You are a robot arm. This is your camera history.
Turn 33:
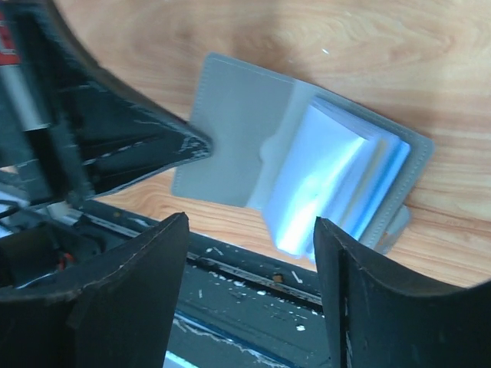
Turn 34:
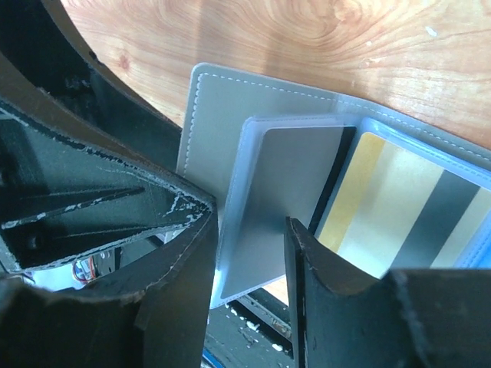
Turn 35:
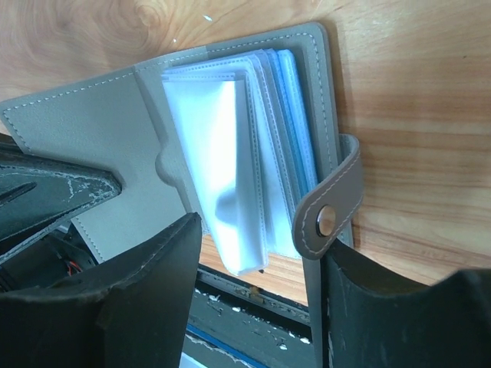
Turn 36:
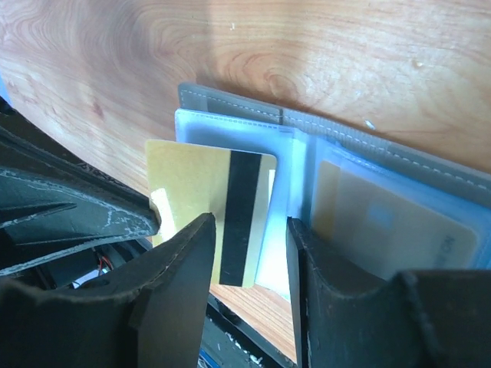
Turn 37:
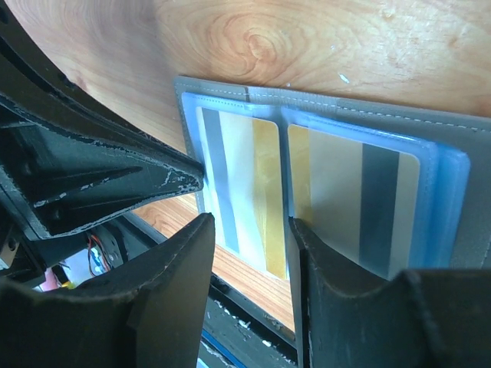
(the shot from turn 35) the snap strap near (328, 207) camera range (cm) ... 9.8
